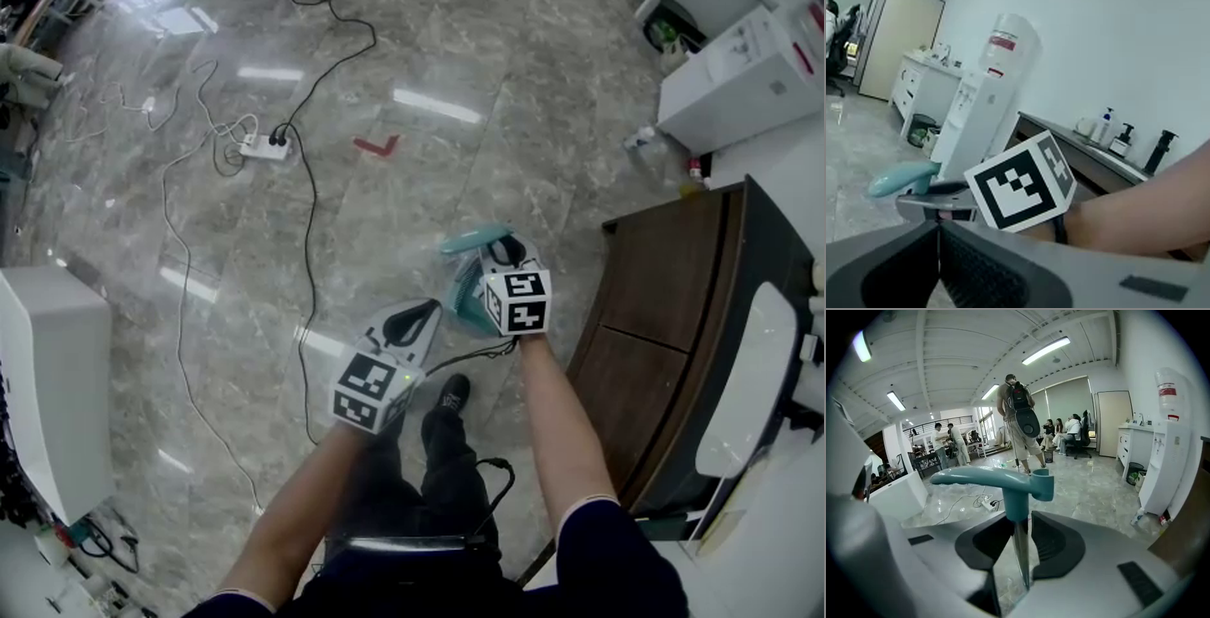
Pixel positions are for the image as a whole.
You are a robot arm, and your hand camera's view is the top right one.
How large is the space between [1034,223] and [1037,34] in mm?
1520

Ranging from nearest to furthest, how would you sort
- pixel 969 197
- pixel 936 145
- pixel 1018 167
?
pixel 1018 167 < pixel 969 197 < pixel 936 145

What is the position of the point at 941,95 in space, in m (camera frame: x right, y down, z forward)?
(-0.727, -0.576, 1.876)

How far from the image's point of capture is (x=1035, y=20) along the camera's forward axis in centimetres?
139.9

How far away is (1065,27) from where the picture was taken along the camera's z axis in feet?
4.05

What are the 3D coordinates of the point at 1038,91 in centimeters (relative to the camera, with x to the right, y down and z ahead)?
(14.6, -40.2, 136.0)

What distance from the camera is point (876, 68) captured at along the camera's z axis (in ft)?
7.41

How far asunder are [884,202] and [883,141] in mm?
794

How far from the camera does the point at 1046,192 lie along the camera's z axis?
16.6 cm

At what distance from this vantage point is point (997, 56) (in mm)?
1324

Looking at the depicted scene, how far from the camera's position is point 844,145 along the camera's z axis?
1.16 m

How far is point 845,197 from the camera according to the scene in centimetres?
84.0

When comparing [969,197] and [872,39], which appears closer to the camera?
[969,197]

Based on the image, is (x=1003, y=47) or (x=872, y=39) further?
(x=872, y=39)

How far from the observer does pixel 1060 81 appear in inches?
49.52

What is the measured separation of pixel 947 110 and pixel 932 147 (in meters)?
0.50

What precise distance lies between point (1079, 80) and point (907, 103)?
61.13 inches

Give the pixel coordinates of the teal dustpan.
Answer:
[903, 178]
